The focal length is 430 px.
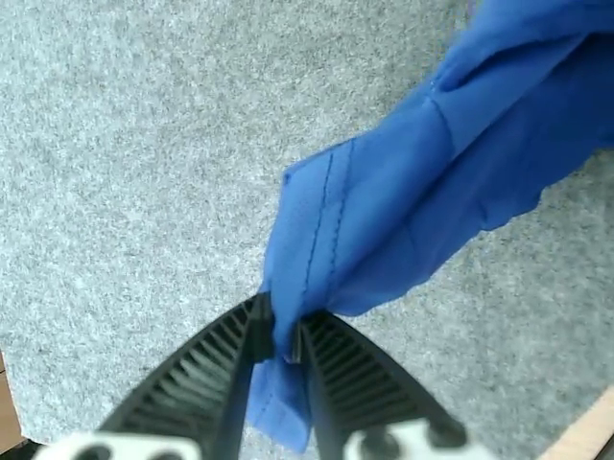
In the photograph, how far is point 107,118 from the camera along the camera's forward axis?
0.279 meters

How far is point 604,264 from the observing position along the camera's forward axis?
0.603 feet

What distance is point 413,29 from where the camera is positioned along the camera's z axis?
0.199 m

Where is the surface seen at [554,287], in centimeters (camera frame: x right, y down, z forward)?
(11.1, 2.5, 19.2)

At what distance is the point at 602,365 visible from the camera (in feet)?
0.617

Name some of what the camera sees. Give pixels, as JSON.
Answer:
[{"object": "blue shirt", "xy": [432, 182]}]

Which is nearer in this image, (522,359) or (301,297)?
(301,297)

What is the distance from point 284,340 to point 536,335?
137 mm

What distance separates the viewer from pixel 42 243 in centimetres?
32.3

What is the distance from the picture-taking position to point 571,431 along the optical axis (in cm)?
20.3

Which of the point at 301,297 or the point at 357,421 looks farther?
the point at 301,297

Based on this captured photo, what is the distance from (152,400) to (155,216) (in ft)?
0.673

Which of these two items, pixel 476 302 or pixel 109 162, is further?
pixel 109 162

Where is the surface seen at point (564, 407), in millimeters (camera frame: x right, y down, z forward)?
(118, 80, 197)

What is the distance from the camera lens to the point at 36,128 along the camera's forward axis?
30.6 cm

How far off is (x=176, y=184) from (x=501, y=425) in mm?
221

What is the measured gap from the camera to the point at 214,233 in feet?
0.856

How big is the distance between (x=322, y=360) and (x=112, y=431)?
0.045m
